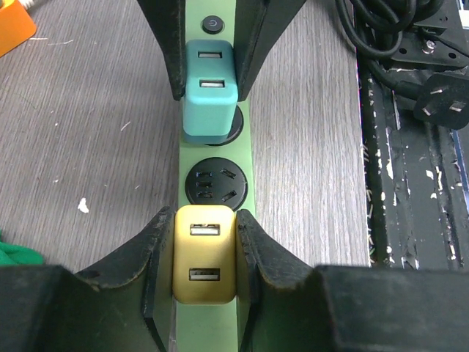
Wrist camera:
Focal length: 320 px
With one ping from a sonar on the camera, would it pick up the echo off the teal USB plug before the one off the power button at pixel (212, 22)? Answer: yes
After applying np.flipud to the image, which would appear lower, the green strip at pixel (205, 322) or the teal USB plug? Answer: the teal USB plug
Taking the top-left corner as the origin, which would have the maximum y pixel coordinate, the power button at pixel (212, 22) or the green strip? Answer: the green strip
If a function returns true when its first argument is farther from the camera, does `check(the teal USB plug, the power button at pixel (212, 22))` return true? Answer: no
